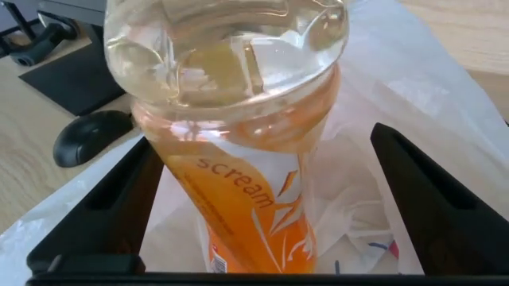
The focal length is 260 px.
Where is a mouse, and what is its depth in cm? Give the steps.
Position in the image: (99, 127)
Endpoints: (77, 118), (101, 151)
Apparent size = √((101 − 77)² + (151 − 118)²) = 41 px
True size ≈ 4.7 cm
Depth = focal length × true size / apparent size = 260 × 4.7 / 41 = 29.8 cm
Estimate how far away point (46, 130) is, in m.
0.327
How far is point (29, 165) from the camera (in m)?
0.283
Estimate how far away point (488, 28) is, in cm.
30.3
